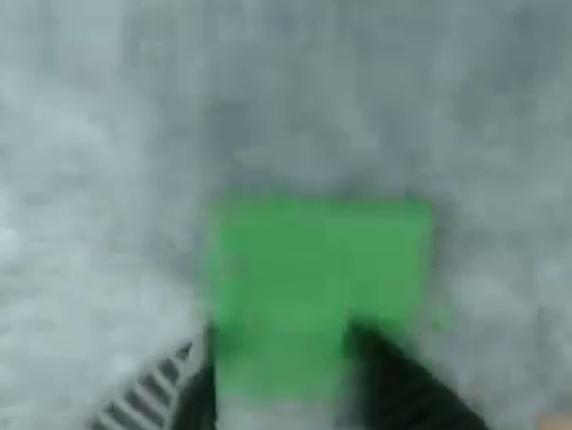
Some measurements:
Prompt: What would you say the width of the green square at (301, 268) is?
Response: 3.5cm

